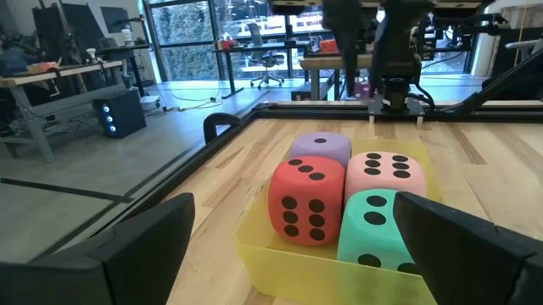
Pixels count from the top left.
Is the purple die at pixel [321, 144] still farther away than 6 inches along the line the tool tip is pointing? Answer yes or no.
Yes

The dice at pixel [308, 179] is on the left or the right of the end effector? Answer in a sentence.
To line up with the dice at pixel [308, 179], the gripper must shift right.

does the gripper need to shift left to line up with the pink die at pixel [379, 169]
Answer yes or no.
No

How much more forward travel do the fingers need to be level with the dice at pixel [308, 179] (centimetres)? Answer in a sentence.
Projected onto the approach axis, the distance from the fingertips to the dice at pixel [308, 179] comes to 16.8 centimetres.

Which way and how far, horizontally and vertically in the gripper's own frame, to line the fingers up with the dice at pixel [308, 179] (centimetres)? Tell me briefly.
Go 2.6 centimetres right and 6.7 centimetres down.

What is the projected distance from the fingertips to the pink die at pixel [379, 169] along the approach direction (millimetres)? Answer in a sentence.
Looking down the gripper's axis, the fingertips are behind the pink die at pixel [379, 169] by 177 millimetres.

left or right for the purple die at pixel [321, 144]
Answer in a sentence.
The side of the gripper that the purple die at pixel [321, 144] is on is the right.

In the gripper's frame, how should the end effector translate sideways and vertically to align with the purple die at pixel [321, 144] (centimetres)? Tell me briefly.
Go 5.3 centimetres right and 5.8 centimetres down.

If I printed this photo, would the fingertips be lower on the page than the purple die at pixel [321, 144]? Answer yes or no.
Yes.

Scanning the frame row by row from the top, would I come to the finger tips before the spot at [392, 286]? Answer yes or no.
Yes.

